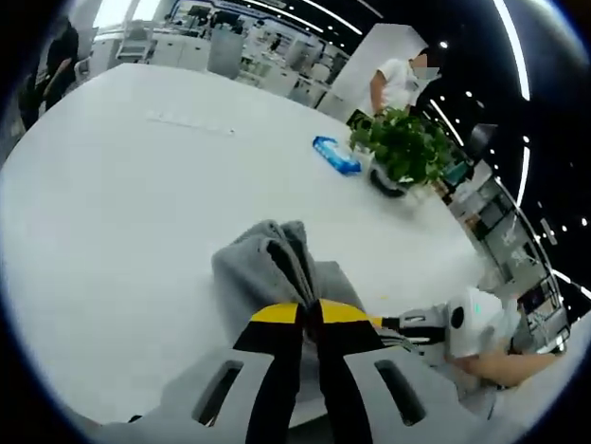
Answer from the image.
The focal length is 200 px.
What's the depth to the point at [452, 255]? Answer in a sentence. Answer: It's about 70.4 centimeters away.
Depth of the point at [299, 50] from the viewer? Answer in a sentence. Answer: The depth is 262.7 centimeters.
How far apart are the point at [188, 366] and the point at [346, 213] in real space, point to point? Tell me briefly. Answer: Estimated: 43.0 centimeters.
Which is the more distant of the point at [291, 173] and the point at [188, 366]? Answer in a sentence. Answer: The point at [291, 173] is the more distant one.
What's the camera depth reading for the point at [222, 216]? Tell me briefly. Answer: 29.3 centimeters from the camera.
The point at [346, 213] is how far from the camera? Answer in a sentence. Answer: The depth is 46.5 centimeters.
